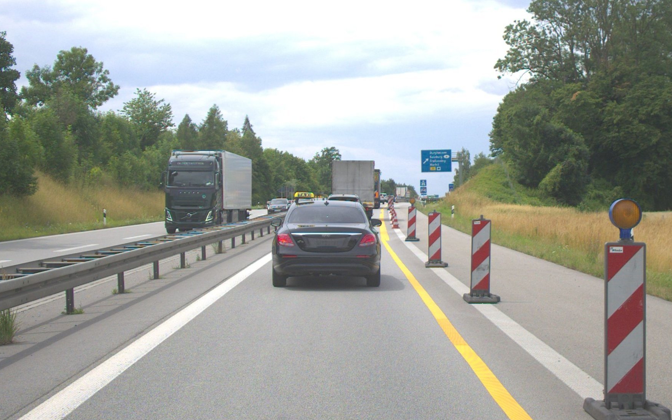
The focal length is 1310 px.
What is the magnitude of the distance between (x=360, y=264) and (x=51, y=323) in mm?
5287

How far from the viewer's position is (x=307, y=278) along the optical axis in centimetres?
2087

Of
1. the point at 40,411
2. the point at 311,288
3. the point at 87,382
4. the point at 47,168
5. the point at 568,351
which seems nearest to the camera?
the point at 40,411

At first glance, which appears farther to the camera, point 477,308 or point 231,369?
point 477,308

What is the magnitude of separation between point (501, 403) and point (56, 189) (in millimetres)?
71613

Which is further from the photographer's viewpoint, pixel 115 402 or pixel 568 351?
pixel 568 351

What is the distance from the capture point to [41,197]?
73.9m

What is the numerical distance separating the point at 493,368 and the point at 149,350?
138 inches

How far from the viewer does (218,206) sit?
204ft

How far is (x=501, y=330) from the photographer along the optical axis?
49.0 ft

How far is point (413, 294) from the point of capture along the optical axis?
20255 mm

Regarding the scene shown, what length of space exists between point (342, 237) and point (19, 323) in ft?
23.2

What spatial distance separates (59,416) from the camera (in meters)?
9.13

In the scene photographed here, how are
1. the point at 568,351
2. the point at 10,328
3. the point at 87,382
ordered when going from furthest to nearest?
the point at 10,328
the point at 568,351
the point at 87,382

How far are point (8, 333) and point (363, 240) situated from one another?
7269 mm

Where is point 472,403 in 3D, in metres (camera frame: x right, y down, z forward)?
(1.03, 1.44, 9.83)

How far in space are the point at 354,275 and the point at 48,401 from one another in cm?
1105

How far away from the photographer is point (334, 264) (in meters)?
20.4

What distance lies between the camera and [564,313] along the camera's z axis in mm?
17118

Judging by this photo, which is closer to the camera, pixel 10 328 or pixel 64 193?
pixel 10 328

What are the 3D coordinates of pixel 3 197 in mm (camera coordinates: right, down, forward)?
(-16830, -607, 66191)

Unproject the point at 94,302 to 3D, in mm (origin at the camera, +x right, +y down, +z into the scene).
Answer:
(-3821, 1452, 20730)

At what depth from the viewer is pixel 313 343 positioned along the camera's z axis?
13.6 meters
